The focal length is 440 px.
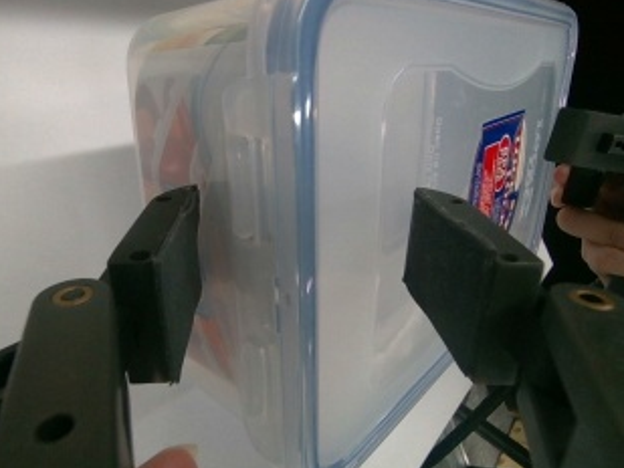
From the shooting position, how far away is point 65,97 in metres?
0.148

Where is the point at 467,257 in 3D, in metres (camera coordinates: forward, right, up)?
(0.082, 0.028, -0.004)

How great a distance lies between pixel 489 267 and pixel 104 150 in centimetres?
13.6

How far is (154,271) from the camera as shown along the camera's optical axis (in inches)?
2.90

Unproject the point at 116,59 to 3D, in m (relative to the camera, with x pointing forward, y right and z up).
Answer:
(0.167, -0.077, 0.069)

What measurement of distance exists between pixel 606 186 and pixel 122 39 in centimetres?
26.4

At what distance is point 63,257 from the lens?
13.4 centimetres

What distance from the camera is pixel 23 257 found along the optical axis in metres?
0.126

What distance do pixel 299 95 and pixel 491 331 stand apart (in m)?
0.054

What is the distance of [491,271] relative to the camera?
0.076 meters

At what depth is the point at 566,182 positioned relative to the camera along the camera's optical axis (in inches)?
10.53

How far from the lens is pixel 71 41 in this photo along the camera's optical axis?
15.5cm

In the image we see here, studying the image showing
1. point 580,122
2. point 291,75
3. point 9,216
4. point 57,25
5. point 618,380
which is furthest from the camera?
point 580,122

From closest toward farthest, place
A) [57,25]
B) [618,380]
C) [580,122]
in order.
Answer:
[618,380], [57,25], [580,122]

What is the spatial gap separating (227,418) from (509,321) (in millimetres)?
120

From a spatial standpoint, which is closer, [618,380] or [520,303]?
[618,380]

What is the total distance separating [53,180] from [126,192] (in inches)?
0.98

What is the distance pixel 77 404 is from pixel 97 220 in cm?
11.0

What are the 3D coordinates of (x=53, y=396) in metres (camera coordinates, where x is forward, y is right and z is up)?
(0.050, -0.031, -0.020)

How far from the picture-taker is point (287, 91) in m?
0.076

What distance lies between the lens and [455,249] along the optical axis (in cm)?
8.6

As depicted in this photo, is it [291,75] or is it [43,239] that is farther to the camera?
[43,239]

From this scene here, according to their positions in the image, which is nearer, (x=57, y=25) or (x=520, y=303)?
(x=520, y=303)
